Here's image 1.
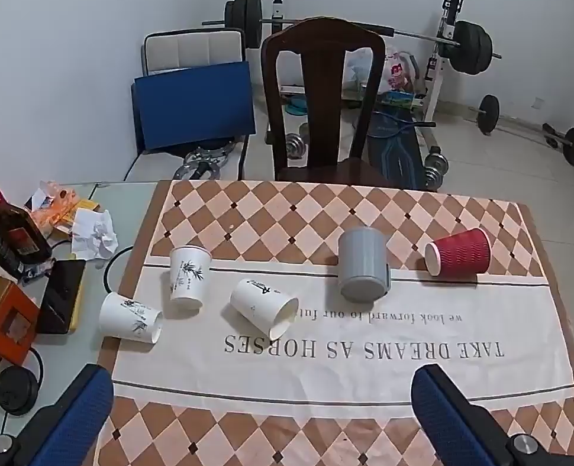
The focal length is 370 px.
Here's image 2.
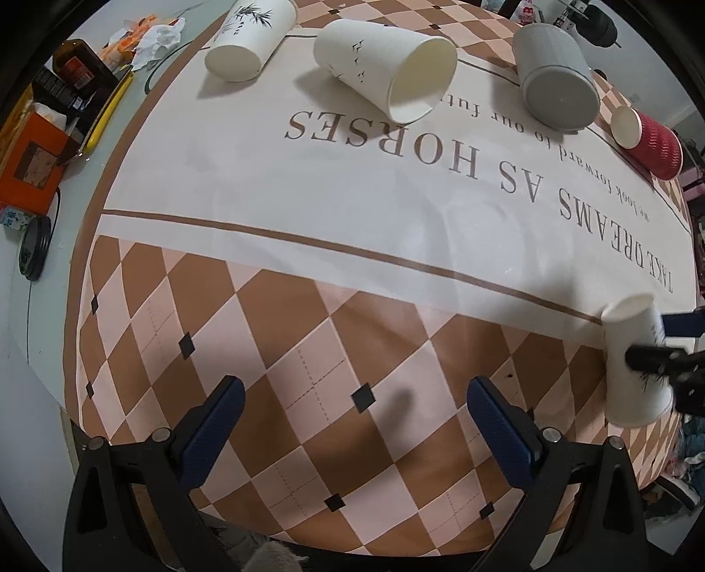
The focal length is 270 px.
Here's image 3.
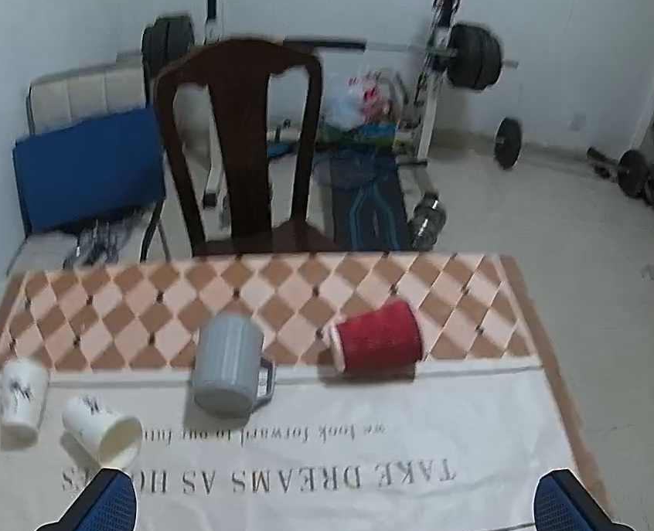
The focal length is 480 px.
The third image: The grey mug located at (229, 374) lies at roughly 0.558 m from the camera.
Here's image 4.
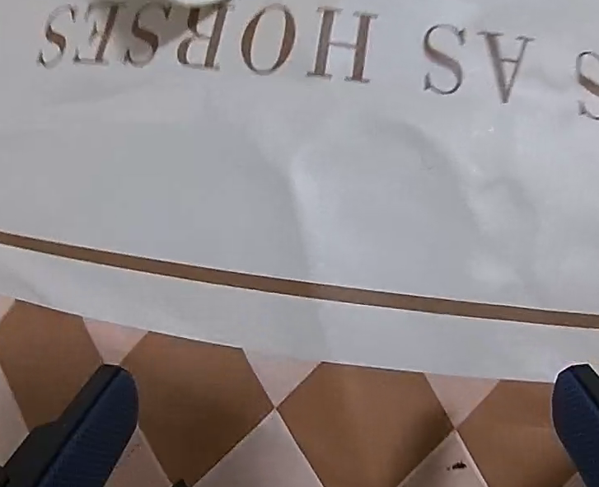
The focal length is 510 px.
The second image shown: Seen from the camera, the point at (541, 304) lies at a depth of 0.152 m.
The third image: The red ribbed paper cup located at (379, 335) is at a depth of 0.616 m.
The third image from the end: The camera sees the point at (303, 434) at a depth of 0.145 m.
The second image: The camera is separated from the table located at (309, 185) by 0.161 m.
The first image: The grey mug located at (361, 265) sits 0.574 m from the camera.
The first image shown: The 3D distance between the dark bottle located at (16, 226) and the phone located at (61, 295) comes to 0.169 m.
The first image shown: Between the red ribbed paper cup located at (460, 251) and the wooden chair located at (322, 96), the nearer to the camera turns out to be the red ribbed paper cup.
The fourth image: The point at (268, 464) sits 0.168 m from the camera.
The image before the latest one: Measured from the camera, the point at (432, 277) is 0.805 m away.
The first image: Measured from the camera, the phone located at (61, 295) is 0.574 m away.
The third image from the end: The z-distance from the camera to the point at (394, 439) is 0.145 m.
